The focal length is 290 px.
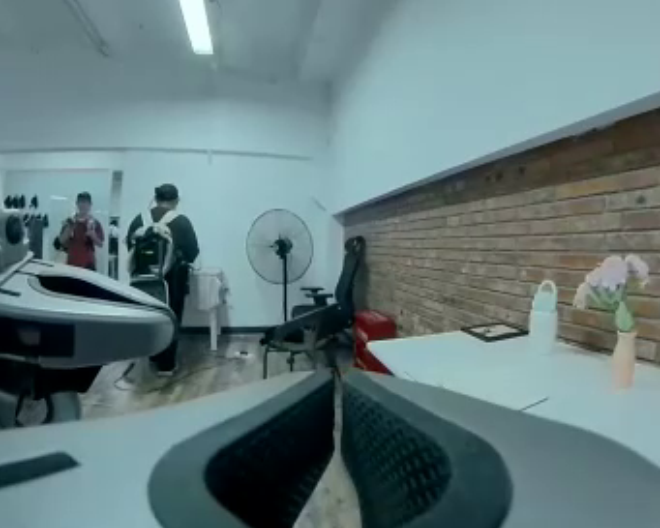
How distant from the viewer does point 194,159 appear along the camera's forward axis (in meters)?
3.20

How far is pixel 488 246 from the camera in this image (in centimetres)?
120.2

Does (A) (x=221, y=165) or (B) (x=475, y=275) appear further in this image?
(A) (x=221, y=165)

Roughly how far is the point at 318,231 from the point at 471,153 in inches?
100.27

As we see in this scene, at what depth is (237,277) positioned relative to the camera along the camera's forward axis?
334.6 centimetres

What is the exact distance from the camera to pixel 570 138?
0.76 meters

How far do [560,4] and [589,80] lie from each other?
0.28 m

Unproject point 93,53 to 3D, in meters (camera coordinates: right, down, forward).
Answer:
(-3.301, -2.766, 2.754)

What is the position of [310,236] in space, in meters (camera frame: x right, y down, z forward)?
(-0.215, -0.296, 3.200)

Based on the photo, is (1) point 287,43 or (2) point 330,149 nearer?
(1) point 287,43

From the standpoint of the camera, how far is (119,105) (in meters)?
2.93

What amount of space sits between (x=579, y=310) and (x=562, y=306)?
0.229 ft

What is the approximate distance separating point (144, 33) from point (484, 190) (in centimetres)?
394.8

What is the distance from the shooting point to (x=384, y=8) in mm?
1765

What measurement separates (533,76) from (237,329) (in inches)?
137.12

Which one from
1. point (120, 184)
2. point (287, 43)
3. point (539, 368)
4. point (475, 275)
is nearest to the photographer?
point (539, 368)

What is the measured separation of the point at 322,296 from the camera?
2.78 meters

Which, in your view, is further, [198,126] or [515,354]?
[198,126]

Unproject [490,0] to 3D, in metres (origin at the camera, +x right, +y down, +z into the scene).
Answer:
(0.643, -1.033, 0.793)

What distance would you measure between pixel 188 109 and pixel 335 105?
184.5 cm

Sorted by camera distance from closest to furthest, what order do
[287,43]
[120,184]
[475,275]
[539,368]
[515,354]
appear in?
1. [539,368]
2. [515,354]
3. [475,275]
4. [287,43]
5. [120,184]

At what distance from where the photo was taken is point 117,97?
291.0 centimetres

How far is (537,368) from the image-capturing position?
67.9 centimetres
